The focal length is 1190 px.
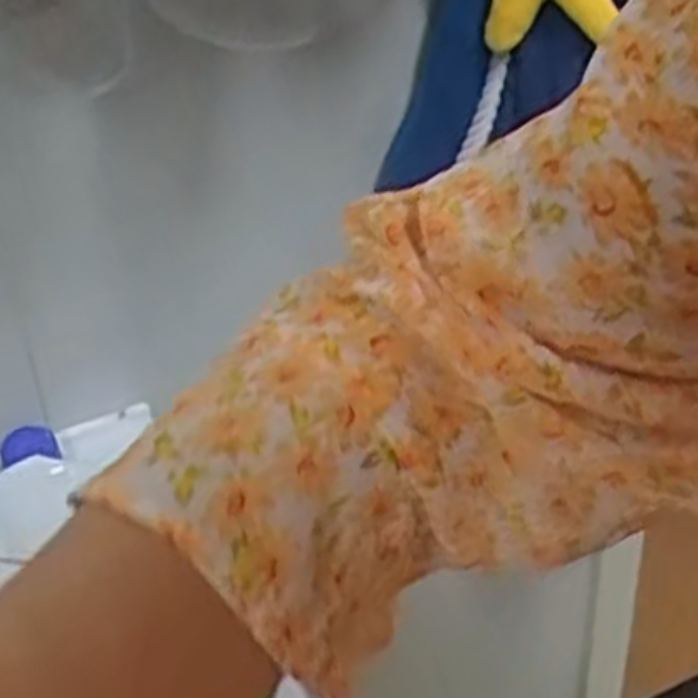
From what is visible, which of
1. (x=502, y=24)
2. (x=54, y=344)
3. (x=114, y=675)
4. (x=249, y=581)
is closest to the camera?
(x=114, y=675)

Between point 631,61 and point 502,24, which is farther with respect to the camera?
point 502,24

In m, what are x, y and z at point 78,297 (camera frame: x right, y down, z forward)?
(-0.155, -0.029, 0.686)

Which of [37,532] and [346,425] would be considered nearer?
[346,425]

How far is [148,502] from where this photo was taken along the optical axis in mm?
258

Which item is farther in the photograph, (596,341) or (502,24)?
(502,24)

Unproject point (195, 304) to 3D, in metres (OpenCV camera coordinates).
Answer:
(-0.094, -0.027, 0.733)

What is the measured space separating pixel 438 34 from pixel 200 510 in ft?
1.301

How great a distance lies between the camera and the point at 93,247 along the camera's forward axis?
65.4cm

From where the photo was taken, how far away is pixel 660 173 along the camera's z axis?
0.256 metres

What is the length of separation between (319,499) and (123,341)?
1.521 ft

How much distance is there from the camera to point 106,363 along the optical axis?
2.376 feet

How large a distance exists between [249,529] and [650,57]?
136 millimetres

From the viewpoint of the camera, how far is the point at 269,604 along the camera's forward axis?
10.36 inches

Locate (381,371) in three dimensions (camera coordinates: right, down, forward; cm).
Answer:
(0.8, 0.6, 29.4)

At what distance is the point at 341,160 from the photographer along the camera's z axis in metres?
0.704

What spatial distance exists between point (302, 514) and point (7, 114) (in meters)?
0.331

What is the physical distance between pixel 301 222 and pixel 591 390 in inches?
17.42

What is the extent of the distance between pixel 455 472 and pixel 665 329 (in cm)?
6.7

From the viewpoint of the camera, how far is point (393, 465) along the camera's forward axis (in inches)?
11.55

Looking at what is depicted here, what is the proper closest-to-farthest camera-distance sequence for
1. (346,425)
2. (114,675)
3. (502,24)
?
(114,675), (346,425), (502,24)

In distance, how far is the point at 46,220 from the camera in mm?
624

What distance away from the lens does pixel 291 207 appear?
0.699 m
